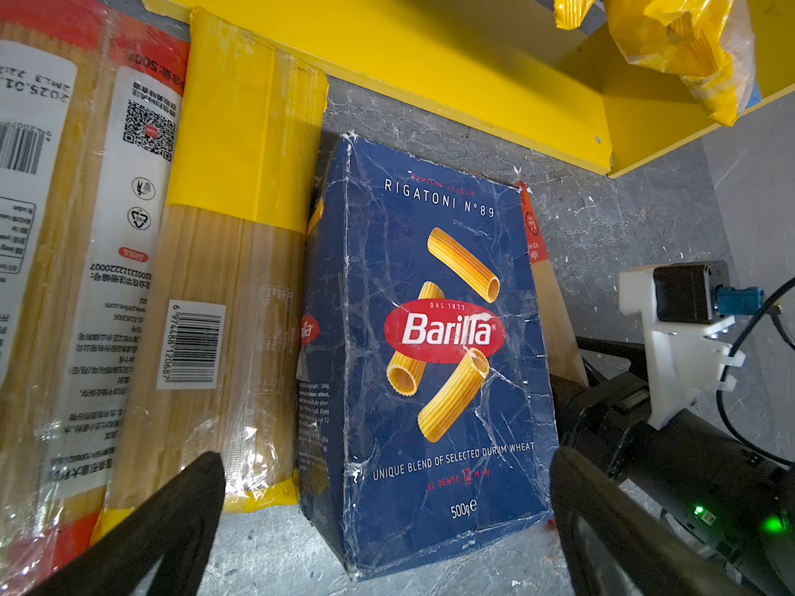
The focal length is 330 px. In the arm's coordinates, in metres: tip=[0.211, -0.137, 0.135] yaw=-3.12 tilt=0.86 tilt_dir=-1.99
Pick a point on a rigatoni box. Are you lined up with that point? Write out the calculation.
Rigatoni box: at (433, 350)
Spot straight below the gripper: (315, 445)
Gap right in the image ≈ 0.062 m
Gap up in the image ≈ 0.043 m
Image right, in the arm's axes = (cos(yaw), sin(yaw)) = (cos(-3.12), sin(-3.12)) = (-1.000, -0.022)
Image up, in the arm's axes = (-sin(yaw), cos(yaw)) = (0.022, -1.000)
Move = gap right × image right + gap up × image up = 0.062 × (-1.000, -0.022) + 0.043 × (0.022, -1.000) = (-0.061, -0.044) m
Target = tip + move = (0.211, -0.137) + (-0.061, -0.044) = (0.150, -0.181) m
Length of the move = √((-0.061)² + (-0.044)²) = 0.075 m
Lined up (within 0.02 m)? 0.075 ≥ 0.02, so no
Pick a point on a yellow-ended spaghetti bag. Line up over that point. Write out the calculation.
Yellow-ended spaghetti bag: at (231, 247)
Spot straight below the gripper: (315, 445)
Gap right in the image ≈ -0.046 m
Gap up in the image ≈ 0.092 m
Image right, in the arm's axes = (cos(yaw), sin(yaw)) = (cos(-3.12), sin(-3.12)) = (-1.000, -0.022)
Image up, in the arm's axes = (-sin(yaw), cos(yaw)) = (0.022, -1.000)
Move = gap right × image right + gap up × image up = -0.046 × (-1.000, -0.022) + 0.092 × (0.022, -1.000) = (0.048, -0.091) m
Target = tip + move = (0.211, -0.137) + (0.048, -0.091) = (0.259, -0.228) m
Length of the move = √(0.048² + (-0.091)²) = 0.103 m
Lined up before the move (within 0.02 m)? 0.103 ≥ 0.02, so no
